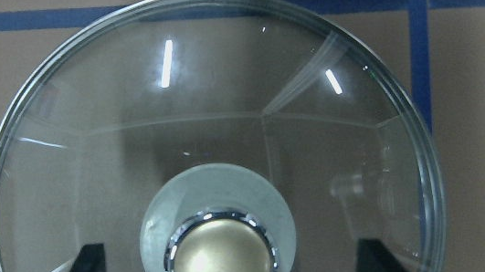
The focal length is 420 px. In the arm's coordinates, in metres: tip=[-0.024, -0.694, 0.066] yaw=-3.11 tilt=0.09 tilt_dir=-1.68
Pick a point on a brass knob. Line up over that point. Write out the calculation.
Brass knob: pixel (220, 268)
Going straight down, the gripper lands at: (227, 253)
Offset right in the image ≈ -0.002 m
Offset up in the image ≈ -0.006 m
Image right, in the arm's axes = (cos(yaw), sin(yaw)) = (cos(-3.11), sin(-3.11)) = (-1.000, -0.032)
Image up, in the arm's axes = (-sin(yaw), cos(yaw)) = (0.032, -1.000)
Move = offset right × image right + offset up × image up = -0.002 × (-1.000, -0.032) + (-0.006) × (0.032, -1.000) = (0.002, 0.006) m
Goal = tip + move = (-0.024, -0.694) + (0.002, 0.006) = (-0.022, -0.688) m
Length of the move = √(0.002² + 0.006²) = 0.006 m
Lined up already (within 0.02 m)? 0.006 < 0.02, so yes
